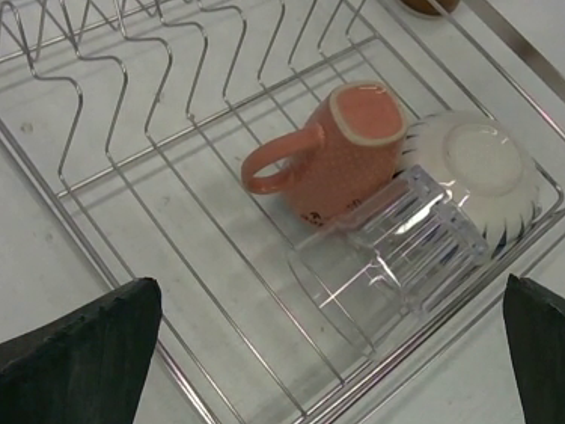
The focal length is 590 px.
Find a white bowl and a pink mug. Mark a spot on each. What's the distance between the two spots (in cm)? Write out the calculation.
White bowl: at (464, 150), depth ≈ 37.9 cm
Pink mug: at (341, 157), depth ≈ 32.4 cm
Gap across the image ≈ 7.9 cm
Depth gap = 37.9 − 32.4 = 5.5 cm
Straight-line distance = √(gap across the image² + depth gap²) = √(7.9² + 5.5²) = 9.6 cm
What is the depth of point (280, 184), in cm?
37.0
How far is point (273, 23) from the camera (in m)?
0.49
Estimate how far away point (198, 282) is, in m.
0.37
